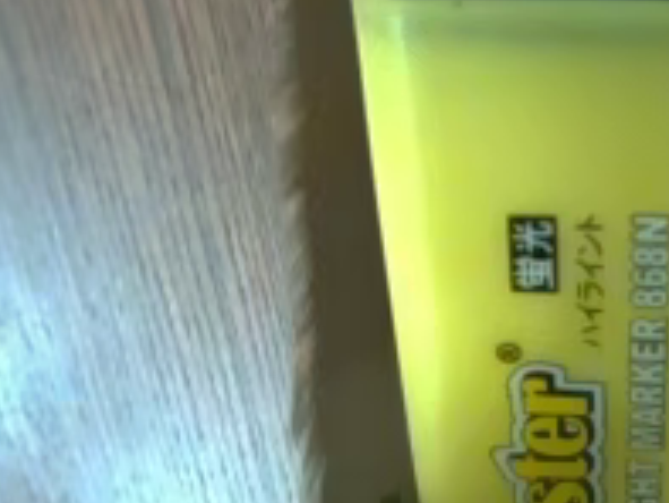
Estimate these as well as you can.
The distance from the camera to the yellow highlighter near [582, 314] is 0.073 m.
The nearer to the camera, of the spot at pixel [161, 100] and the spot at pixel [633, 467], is the spot at pixel [633, 467].
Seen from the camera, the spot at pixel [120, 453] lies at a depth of 0.240 m.
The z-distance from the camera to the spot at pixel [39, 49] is 0.204 m.
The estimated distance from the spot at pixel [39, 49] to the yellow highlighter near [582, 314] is 0.152 m.
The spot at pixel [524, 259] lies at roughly 0.071 m from the camera.
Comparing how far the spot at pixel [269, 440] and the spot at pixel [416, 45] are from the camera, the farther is the spot at pixel [269, 440].
